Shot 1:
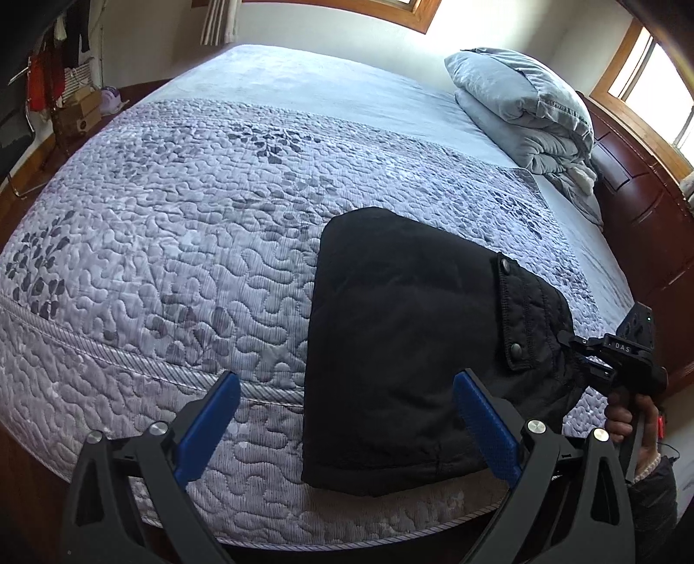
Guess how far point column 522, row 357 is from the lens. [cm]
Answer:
20.8 centimeters
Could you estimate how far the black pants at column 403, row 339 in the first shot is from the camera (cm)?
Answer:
18.4 centimeters
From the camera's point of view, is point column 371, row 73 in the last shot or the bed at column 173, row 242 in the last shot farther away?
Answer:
point column 371, row 73 in the last shot
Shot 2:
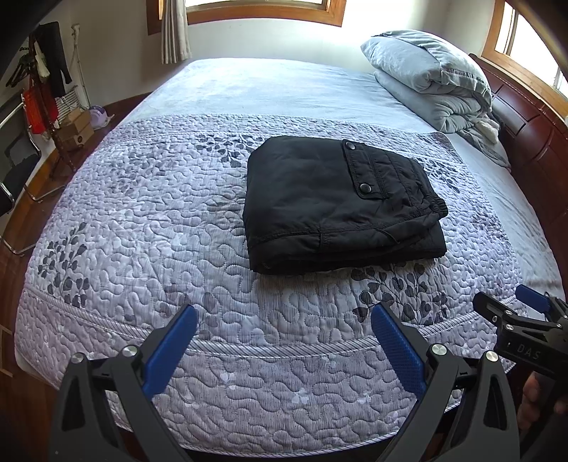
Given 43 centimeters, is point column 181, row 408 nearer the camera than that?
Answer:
yes
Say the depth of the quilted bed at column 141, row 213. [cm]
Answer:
33.2 centimeters
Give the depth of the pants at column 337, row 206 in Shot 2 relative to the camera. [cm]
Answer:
28.7 centimeters
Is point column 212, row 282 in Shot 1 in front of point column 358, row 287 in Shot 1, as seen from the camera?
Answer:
no
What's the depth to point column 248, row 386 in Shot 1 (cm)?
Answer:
21.2 centimeters
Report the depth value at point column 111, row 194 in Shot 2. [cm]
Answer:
35.5 centimeters
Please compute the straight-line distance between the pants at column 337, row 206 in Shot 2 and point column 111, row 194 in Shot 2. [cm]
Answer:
45.3 centimeters
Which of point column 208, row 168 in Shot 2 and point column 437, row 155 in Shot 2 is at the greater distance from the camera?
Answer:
point column 437, row 155 in Shot 2
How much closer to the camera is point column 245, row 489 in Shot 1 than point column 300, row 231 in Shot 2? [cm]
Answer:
8.0 centimeters
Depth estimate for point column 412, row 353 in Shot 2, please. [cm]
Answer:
7.3 centimeters
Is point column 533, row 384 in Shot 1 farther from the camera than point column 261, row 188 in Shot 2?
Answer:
no
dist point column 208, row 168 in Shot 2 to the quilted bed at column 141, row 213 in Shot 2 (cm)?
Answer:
16.5 centimeters
